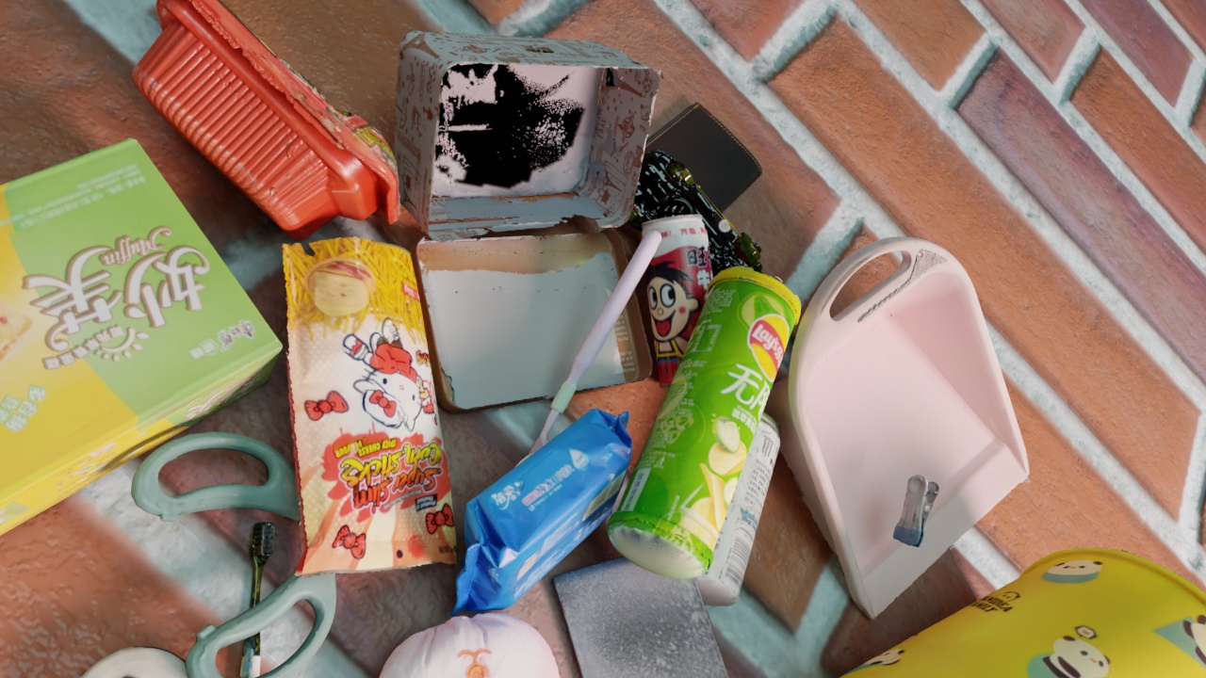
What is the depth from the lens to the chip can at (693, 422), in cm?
59.8
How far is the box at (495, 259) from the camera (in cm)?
64.5
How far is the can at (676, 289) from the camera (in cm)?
68.8
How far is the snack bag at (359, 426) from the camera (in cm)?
54.9
